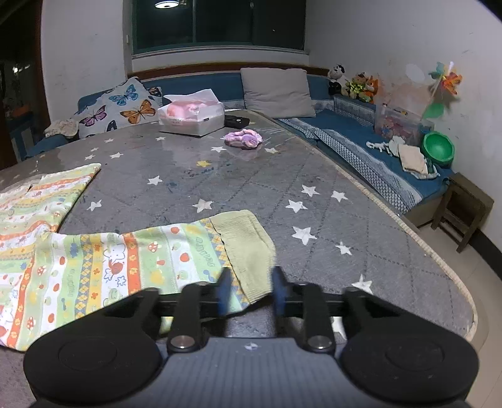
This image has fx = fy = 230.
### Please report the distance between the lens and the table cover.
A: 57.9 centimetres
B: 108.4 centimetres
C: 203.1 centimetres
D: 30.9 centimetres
D

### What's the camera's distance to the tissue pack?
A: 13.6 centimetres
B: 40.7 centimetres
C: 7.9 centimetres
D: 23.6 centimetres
B

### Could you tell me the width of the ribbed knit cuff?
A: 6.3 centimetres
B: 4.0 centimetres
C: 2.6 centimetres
B

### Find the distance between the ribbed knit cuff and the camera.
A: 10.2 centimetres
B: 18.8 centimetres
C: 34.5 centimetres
B

